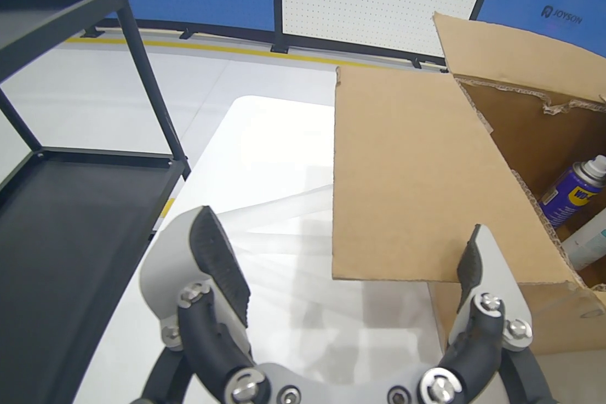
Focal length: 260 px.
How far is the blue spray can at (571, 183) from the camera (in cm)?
30.8
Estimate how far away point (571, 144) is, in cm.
33.1
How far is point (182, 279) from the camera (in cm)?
8.5
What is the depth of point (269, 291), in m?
0.262
